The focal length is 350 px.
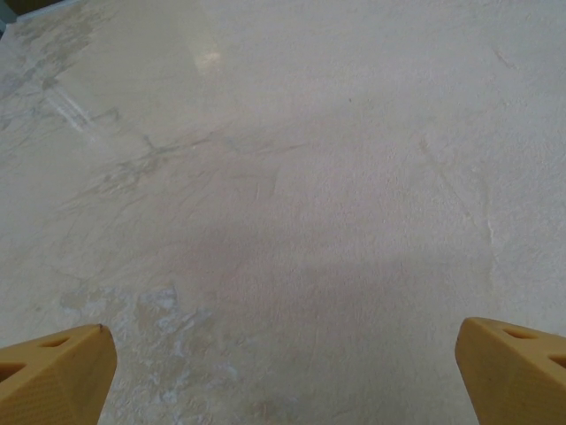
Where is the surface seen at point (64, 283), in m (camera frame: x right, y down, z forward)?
(-0.124, 0.042, 0.196)

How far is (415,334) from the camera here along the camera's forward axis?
140 millimetres

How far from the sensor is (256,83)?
23.6 cm

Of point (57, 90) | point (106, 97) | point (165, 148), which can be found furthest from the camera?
point (57, 90)

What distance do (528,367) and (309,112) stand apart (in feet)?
0.568

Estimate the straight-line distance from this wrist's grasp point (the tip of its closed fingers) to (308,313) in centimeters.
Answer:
6.3

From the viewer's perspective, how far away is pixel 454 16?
22.1 cm

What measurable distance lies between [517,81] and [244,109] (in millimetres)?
158

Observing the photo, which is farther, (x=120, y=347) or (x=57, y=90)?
(x=57, y=90)

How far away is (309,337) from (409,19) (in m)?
0.214

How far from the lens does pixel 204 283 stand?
0.174 metres

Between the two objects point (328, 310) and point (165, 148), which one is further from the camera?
point (165, 148)

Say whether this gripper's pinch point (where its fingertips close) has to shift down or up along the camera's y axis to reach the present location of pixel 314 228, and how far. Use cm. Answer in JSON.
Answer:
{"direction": "up", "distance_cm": 2.5}

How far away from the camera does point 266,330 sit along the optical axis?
0.511 ft

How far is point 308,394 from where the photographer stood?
14.0 cm

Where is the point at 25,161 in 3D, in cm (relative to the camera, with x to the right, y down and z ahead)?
(-19.4, -3.7, 26.0)

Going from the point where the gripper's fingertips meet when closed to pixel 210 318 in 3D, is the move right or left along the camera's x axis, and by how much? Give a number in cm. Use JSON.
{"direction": "left", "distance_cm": 3.4}

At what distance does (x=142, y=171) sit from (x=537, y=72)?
9.32 inches

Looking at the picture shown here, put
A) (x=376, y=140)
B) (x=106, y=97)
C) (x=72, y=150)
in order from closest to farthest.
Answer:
(x=376, y=140)
(x=72, y=150)
(x=106, y=97)

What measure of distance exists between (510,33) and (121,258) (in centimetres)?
26.3

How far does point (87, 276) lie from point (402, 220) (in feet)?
0.569

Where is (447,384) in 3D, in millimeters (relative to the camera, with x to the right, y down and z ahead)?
(64, 66, 130)

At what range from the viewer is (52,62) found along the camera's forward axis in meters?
0.322

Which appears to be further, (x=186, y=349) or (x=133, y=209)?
(x=133, y=209)

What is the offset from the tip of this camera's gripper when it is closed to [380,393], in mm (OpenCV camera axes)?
(39, 37, 40)

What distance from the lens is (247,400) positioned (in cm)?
14.4

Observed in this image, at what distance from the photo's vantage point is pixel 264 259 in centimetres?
17.3
